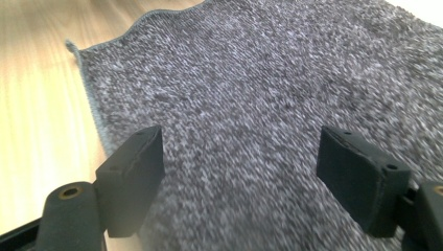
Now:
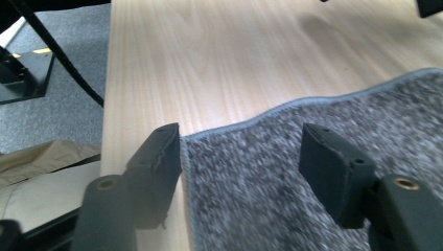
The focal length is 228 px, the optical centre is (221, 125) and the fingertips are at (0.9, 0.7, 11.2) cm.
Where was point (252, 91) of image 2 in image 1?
[100, 22]
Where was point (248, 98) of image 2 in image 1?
[98, 29]
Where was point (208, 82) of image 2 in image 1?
[71, 26]
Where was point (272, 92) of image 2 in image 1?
[116, 19]
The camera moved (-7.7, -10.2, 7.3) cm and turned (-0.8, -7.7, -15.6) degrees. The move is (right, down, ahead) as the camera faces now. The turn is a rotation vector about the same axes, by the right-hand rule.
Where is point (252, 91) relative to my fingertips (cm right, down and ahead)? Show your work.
In image 1: (100, 22)
Lens distortion: small
Without the rotation = (100, 22) rotated by (0.8, 7.7, 15.6) degrees = (166, 0)
Shift in y = 0 − 91 = -91 px
Pixels from centre = 0 − 125 = -125 px
Depth = (focal length × move down − pixels from centre × move ahead) ÷ shift = (228 × (-10.2) − (-125) × 7.3) ÷ (-91) = (-2325.6 − (-912.5)) ÷ (-91) = -1413.1 ÷ (-91) = 15.5 cm
Right of the camera = (x − centre x) × depth ÷ focal length = (252 − 221) × 15.5 ÷ 228 = 2.1 cm
Down from the camera = (y − centre y) × depth ÷ focal length = (91 − 125) × 15.5 ÷ 228 = -2.3 cm
Offset = (right, down, depth) − fingertips = (2.1, -2.3, 15.5) − (0.9, 0.7, 11.2) = (1.2, -3.0, 4.3) cm
If I closed now, would that point be between the fingertips? no
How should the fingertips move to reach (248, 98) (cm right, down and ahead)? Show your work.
In image 1: (98, 29)
Lens distortion: small
Without the rotation = (98, 29) rotated by (0.8, 7.7, 15.6) degrees = (163, 6)
Shift in y = 6 − 98 = -92 px
Pixels from centre = 6 − 125 = -119 px
Depth = (focal length × move down − pixels from centre × move ahead) ÷ shift = (228 × (-10.2) − (-119) × 7.3) ÷ (-92) = (-2325.6 − (-868.7)) ÷ (-92) = -1456.9 ÷ (-92) = 15.8 cm
Right of the camera = (x − centre x) × depth ÷ focal length = (248 − 221) × 15.8 ÷ 228 = 1.9 cm
Down from the camera = (y − centre y) × depth ÷ focal length = (98 − 125) × 15.8 ÷ 228 = -1.9 cm
Offset = (right, down, depth) − fingertips = (1.9, -1.9, 15.8) − (0.9, 0.7, 11.2) = (1.0, -2.6, 4.6) cm
If I closed now, would that point be between the fingertips? no
